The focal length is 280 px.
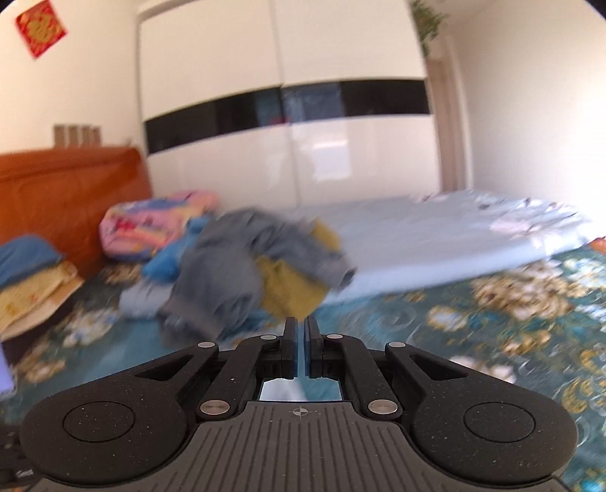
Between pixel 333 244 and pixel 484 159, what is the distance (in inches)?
117.58

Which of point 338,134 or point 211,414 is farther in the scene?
point 338,134

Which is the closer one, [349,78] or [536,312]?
[536,312]

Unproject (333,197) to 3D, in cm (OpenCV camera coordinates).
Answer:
(22.6, -42.1, 188.5)

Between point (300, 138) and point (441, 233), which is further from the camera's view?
point (300, 138)

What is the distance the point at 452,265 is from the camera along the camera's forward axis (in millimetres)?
563

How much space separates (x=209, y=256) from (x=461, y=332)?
1.522ft

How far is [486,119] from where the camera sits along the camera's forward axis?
2.346 metres

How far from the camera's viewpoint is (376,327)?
0.479 meters

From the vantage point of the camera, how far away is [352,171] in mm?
1825

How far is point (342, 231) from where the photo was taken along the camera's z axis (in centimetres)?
87.4

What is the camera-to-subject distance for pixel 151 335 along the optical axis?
1.812 feet

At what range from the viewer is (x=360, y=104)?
166.4 cm

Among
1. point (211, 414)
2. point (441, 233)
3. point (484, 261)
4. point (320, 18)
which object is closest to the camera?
point (211, 414)

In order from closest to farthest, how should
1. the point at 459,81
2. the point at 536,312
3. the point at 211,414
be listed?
1. the point at 211,414
2. the point at 536,312
3. the point at 459,81

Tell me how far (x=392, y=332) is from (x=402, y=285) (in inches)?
5.85

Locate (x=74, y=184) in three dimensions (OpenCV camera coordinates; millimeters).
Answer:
(-1004, -337, 936)

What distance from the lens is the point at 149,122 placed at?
1.714 m

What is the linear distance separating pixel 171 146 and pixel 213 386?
6.924 feet

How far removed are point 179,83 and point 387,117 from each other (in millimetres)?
1486

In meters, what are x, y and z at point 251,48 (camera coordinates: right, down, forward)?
(-0.329, -1.447, 1.532)

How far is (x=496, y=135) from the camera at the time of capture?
225.8cm

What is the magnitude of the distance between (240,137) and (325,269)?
154.9 cm
